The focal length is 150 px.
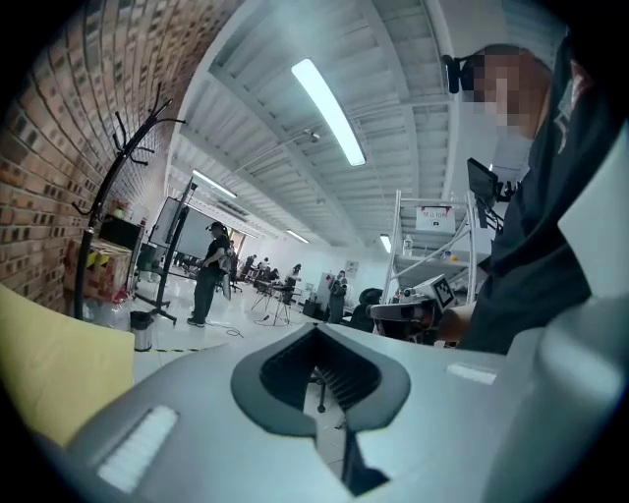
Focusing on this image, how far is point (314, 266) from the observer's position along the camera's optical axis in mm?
5005

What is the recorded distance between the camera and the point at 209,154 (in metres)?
2.22

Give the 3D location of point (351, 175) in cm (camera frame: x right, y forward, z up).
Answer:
(64.8, 231.2, 128.2)

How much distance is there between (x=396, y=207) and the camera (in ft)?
3.62

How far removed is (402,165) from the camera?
5.732ft

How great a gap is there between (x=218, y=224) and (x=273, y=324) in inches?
87.19

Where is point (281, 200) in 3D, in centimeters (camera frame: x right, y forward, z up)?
(-83.3, 377.0, 132.8)

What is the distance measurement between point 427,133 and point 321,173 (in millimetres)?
1737

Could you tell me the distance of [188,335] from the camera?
1.32 metres

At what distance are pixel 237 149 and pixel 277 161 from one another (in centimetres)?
82.8

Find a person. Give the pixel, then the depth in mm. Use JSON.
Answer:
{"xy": [210, 271], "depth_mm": 1851}

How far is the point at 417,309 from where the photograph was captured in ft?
0.74

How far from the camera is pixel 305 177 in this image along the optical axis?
105.36 inches

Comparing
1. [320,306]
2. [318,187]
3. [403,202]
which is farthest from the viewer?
[320,306]

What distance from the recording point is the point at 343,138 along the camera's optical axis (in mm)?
1246

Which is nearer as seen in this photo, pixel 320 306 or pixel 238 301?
pixel 238 301

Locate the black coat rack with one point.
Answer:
[106,186]

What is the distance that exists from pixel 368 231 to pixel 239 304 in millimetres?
4034

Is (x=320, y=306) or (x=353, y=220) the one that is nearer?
(x=353, y=220)
